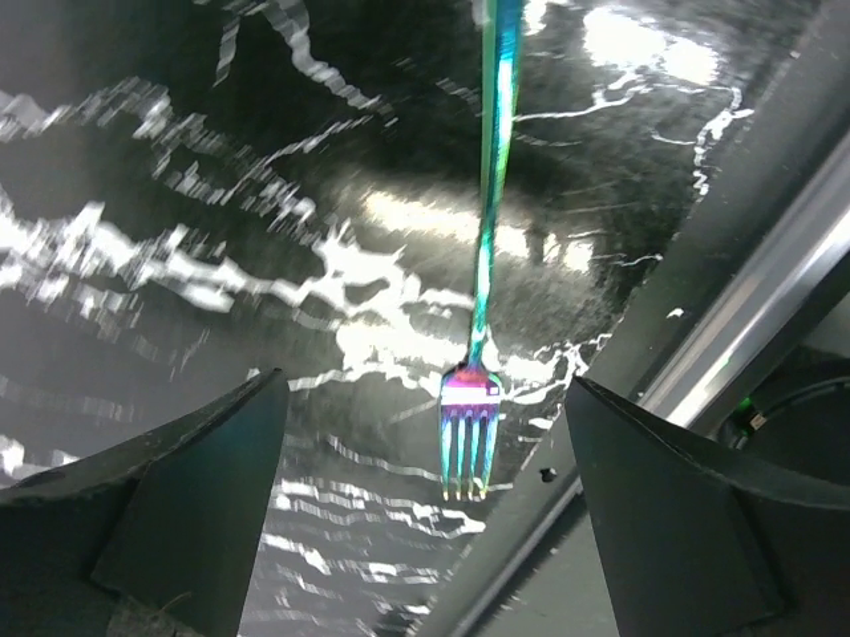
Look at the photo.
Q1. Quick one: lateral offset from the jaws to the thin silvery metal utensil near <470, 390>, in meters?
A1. 0.018 to the right

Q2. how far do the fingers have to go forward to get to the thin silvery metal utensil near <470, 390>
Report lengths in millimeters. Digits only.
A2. 30

